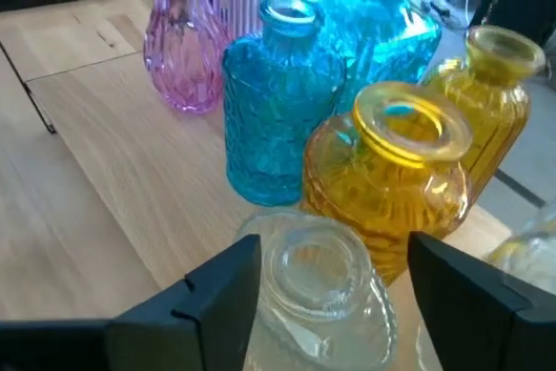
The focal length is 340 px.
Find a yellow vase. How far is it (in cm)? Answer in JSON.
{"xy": [396, 167], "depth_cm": 12.4}
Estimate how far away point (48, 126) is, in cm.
28.7
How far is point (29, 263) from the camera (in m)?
0.22
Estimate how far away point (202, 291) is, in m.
0.07
